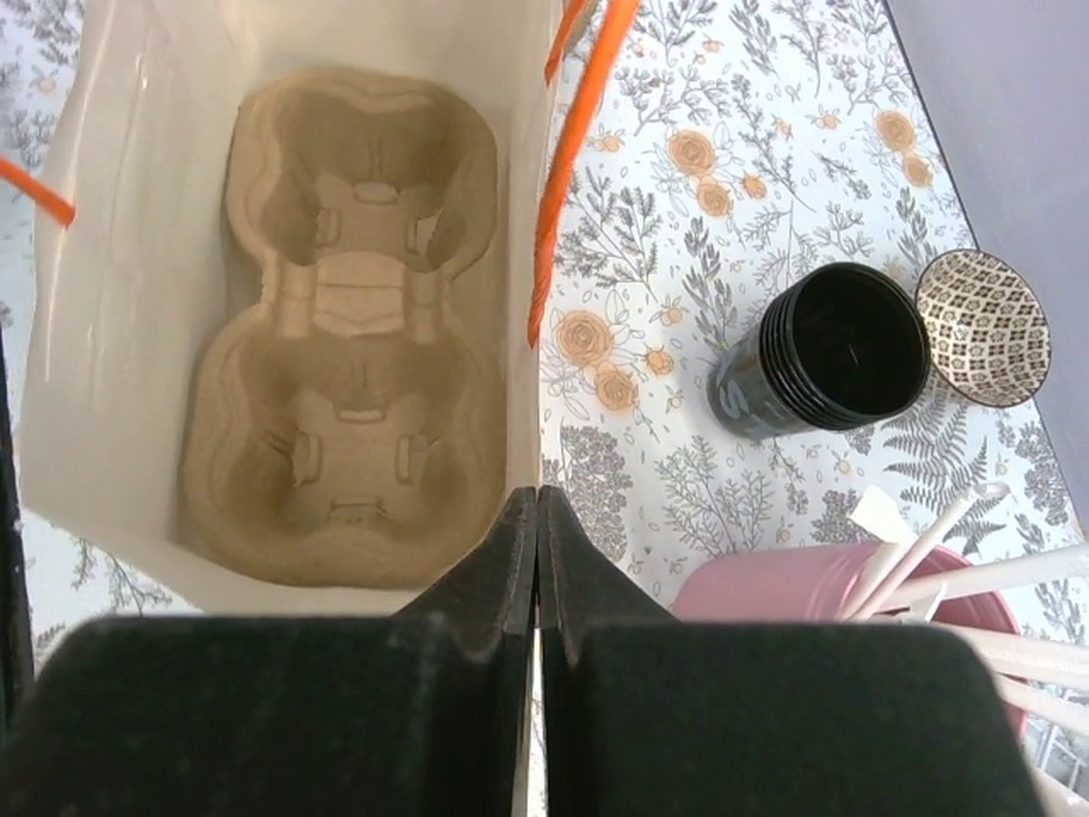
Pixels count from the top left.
Q1. How much is the width of the lidless black cup?
A1. 8.0 cm

Q2. What's the straight distance from the lidless black cup at pixel (834, 358) over to the bag at pixel (160, 205)?
A2. 37.0 cm

Q3. nearer the camera? the lidless black cup or the bag
A3. the bag

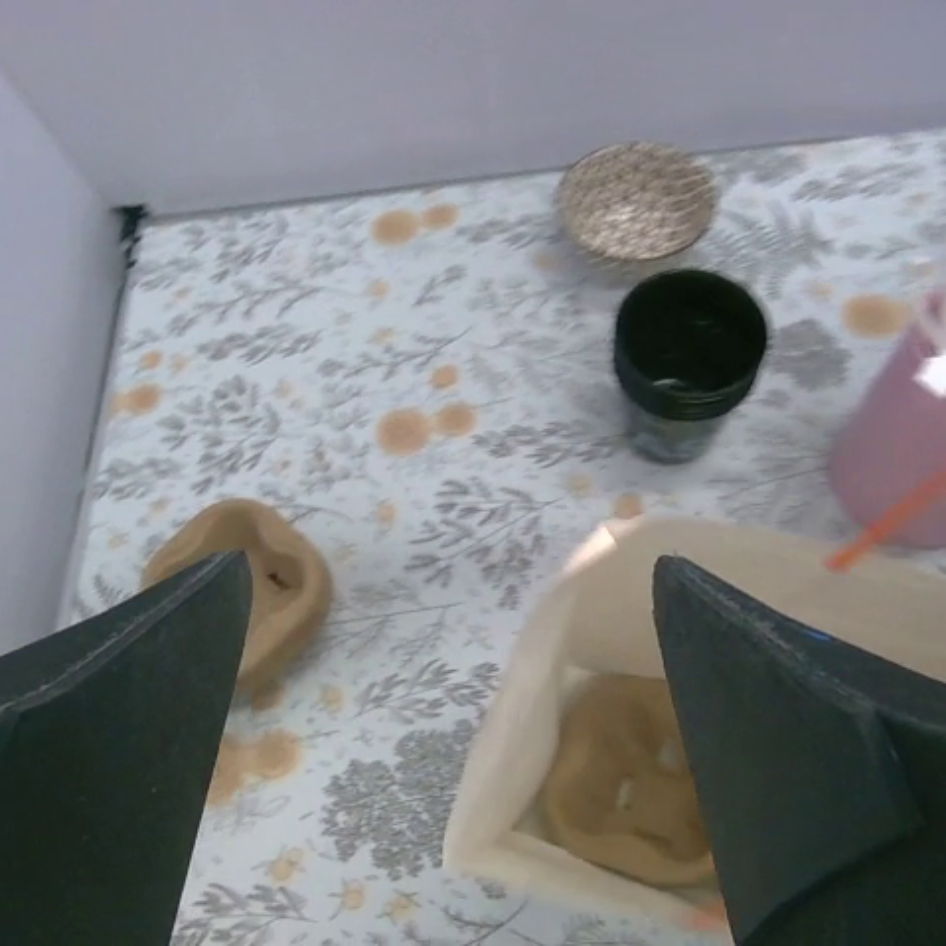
Q4. What's the straight distance from the lidless black cup at pixel (694, 334) over to the brown pulp cup carrier at pixel (289, 569)?
A4. 29.9 cm

